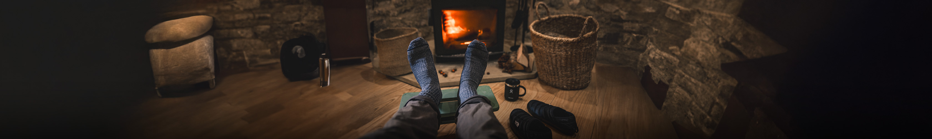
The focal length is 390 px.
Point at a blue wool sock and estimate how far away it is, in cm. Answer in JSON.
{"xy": [424, 69], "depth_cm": 155.0}
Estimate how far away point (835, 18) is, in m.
0.928
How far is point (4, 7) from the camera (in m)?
1.078
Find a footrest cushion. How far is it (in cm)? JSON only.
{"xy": [453, 102], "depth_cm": 155.5}
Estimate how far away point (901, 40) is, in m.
0.848
